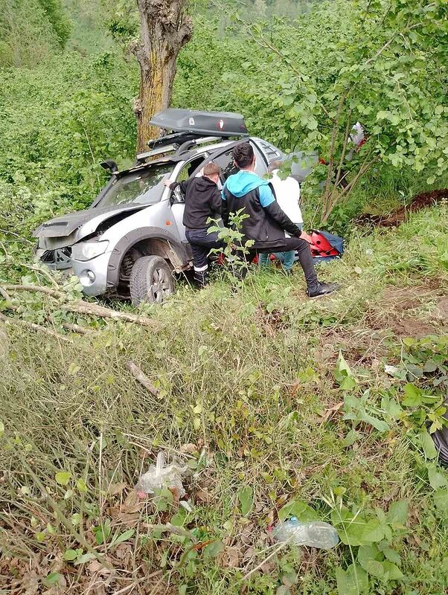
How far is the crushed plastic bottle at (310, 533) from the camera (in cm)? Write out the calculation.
Edges: (273, 530), (338, 539)
Real span: about 31.6 cm
Span in the image = sqrt((338 - 273)^2 + (539 - 530)^2) = 66 px
Focal length: about 460 px
Depth = focal length * real span / span in the image = 460 * 31.6 / 66 = 220.2 cm
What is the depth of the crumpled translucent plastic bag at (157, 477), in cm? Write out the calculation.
Edges: (135, 488), (184, 488)
Real span: about 25.2 cm
Span in the image = 184 - 135 = 49 px
Depth = focal length * real span / span in the image = 460 * 25.2 / 49 = 236.6 cm
